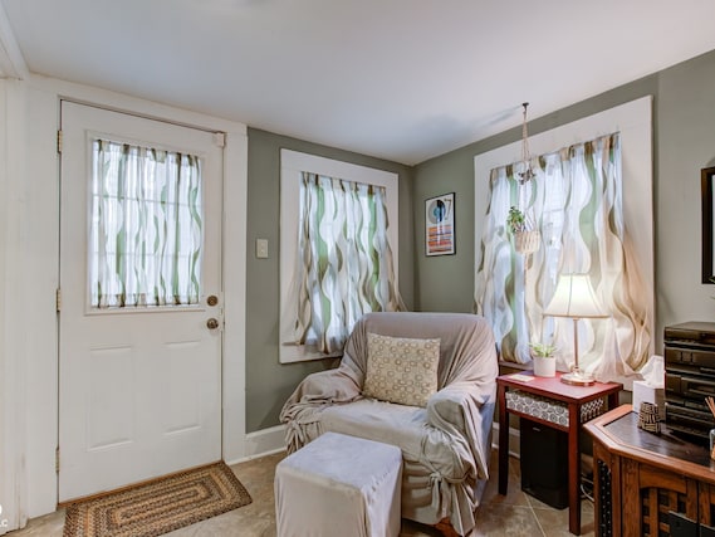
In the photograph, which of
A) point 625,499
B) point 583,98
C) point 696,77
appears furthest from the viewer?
point 583,98

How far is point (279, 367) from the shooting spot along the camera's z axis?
107 inches

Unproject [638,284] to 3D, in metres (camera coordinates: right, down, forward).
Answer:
(1.47, 0.09, 2.00)

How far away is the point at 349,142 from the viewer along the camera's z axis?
9.51 feet

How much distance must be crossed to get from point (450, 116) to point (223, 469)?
2673 millimetres

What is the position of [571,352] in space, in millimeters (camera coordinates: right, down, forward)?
(1265, 499, 2271)

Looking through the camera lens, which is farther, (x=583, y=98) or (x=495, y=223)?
(x=495, y=223)

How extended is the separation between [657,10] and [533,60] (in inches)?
18.6

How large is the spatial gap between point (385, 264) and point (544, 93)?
5.33ft

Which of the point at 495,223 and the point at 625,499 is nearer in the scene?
the point at 625,499

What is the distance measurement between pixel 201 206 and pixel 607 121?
2.44m

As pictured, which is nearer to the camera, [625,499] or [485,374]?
[625,499]

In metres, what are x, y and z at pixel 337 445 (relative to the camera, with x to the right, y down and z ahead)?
(-0.09, 0.82, 1.76)

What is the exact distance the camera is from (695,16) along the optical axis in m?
1.55

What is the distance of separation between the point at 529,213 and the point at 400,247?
3.78ft

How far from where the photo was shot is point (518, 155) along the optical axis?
2.60 meters

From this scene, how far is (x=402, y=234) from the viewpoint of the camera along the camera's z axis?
3.38 meters

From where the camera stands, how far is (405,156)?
10.6ft

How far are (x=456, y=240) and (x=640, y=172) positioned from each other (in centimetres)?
128

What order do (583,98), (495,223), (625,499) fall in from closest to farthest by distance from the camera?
(625,499)
(583,98)
(495,223)

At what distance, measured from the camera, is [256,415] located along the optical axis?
2.60 m

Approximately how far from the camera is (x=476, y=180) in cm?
286

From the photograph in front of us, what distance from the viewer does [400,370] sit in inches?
91.2
